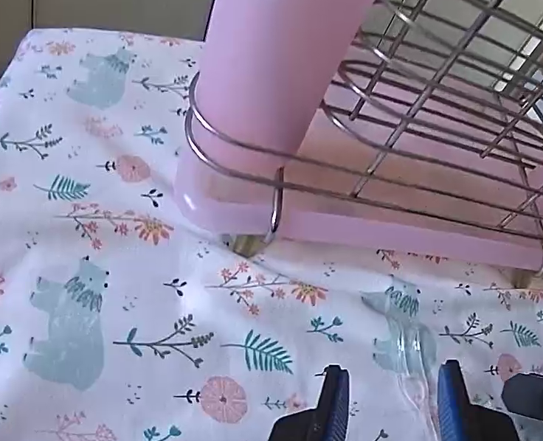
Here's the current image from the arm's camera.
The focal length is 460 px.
How far off is the pink cup near (295, 18) from the spot at (237, 398)? Don't guess: give "NOT_FOUND" if it isn't shown.

It comes to 15.4 cm.

Point to a floral cloth. Don't guess: give "NOT_FOUND" if it isn't shown.

(95, 306)

